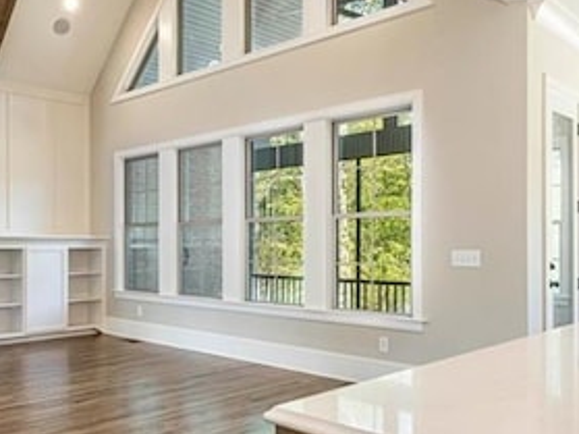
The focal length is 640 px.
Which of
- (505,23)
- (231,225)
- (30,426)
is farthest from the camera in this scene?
(231,225)

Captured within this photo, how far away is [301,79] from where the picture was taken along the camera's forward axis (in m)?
6.16

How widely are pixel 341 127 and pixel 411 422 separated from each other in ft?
15.9

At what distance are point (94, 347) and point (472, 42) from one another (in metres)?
5.08

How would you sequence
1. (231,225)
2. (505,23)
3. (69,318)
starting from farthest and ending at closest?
(69,318) > (231,225) > (505,23)

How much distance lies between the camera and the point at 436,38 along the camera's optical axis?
209 inches

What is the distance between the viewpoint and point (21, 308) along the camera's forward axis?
7.57 metres

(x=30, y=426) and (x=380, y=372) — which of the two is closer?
(x=30, y=426)

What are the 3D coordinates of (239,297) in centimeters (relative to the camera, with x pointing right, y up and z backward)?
(-54, -86, -669)

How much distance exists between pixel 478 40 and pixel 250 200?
106 inches

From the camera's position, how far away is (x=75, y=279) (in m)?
8.40

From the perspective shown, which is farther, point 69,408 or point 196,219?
point 196,219

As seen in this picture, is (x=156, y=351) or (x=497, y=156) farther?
(x=156, y=351)

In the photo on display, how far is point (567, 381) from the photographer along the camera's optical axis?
1706 millimetres

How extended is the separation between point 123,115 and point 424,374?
7098 mm

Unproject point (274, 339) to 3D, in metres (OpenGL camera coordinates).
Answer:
(-0.16, -1.22, -6.35)

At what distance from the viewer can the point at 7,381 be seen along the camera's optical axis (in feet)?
17.9

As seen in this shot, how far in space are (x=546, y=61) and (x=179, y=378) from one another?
155 inches

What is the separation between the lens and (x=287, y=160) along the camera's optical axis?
6.43 metres

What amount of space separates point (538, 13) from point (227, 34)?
313cm

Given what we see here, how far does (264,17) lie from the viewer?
664cm

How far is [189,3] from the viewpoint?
7.52m

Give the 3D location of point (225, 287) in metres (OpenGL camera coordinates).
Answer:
(-0.71, -0.77, -6.83)
